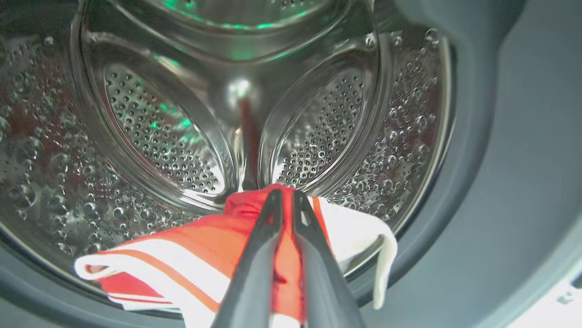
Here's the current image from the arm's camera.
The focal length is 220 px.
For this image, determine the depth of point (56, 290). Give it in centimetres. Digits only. 14.7
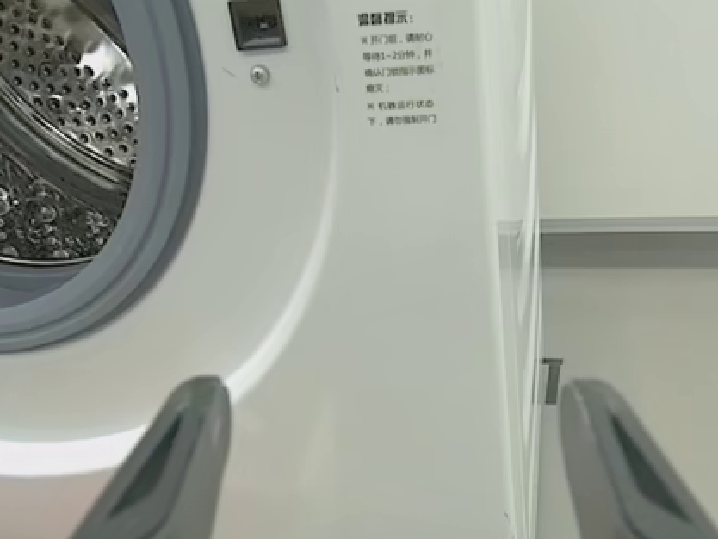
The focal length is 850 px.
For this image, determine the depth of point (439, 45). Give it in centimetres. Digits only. 31.1
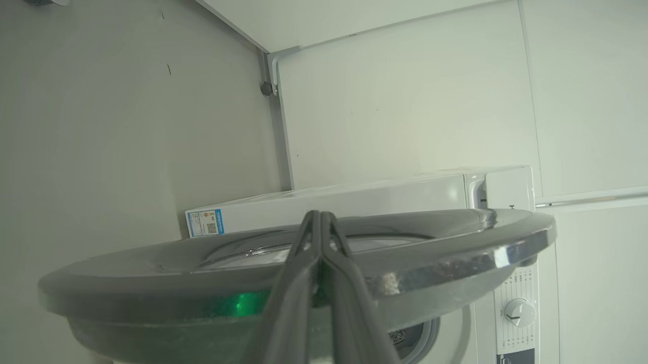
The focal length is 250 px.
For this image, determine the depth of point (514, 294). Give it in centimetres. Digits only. 40.7
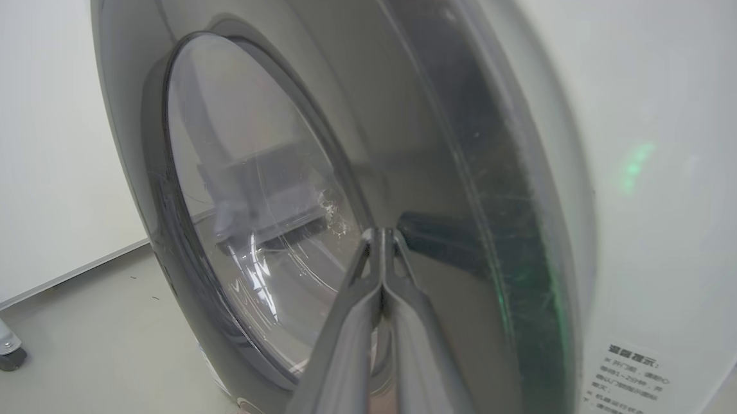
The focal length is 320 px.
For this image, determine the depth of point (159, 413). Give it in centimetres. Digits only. 53.5
